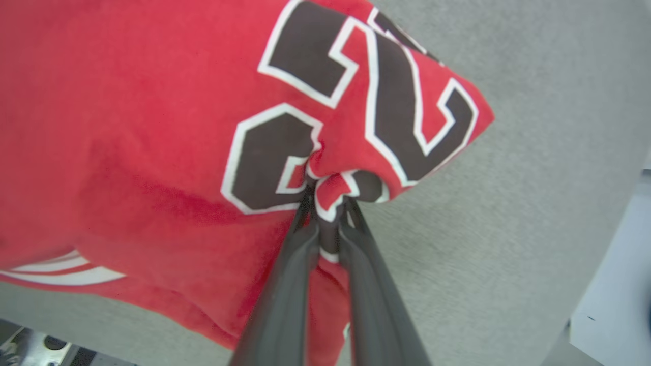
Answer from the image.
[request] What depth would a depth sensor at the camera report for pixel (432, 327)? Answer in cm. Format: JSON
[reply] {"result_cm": 18.1}
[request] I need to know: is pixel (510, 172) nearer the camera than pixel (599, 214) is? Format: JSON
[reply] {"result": true}
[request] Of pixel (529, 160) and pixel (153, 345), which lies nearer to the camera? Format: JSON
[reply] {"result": "pixel (153, 345)"}
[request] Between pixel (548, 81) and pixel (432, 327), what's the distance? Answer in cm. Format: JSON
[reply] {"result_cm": 19.6}
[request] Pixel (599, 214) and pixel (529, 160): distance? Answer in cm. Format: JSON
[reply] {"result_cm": 13.4}
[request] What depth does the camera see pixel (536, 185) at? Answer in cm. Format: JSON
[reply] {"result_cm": 18.2}
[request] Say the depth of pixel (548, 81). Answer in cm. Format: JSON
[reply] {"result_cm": 17.1}
